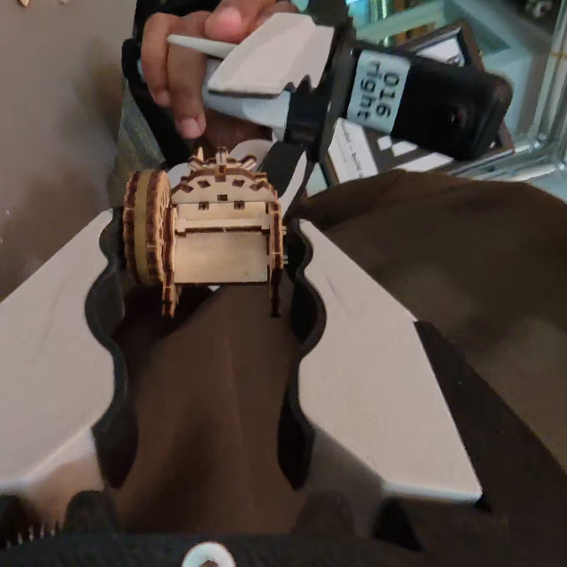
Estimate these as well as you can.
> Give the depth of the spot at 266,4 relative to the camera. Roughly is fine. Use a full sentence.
The range from the camera to the spot at 266,4 is 20 centimeters.
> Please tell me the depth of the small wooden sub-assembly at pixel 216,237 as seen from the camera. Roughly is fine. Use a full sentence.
Relative to the camera, the small wooden sub-assembly at pixel 216,237 sits at a depth of 13 centimeters.
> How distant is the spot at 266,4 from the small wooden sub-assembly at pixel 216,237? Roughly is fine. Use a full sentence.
Measured point to point, the small wooden sub-assembly at pixel 216,237 and the spot at 266,4 are 14 centimeters apart.
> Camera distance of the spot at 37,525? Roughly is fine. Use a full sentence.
The range from the camera to the spot at 37,525 is 6 centimeters.
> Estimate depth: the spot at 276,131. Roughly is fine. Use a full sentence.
The distance between the lens and the spot at 276,131 is 25 centimeters.
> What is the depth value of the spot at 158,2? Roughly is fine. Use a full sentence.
The camera sees the spot at 158,2 at a depth of 170 centimeters.
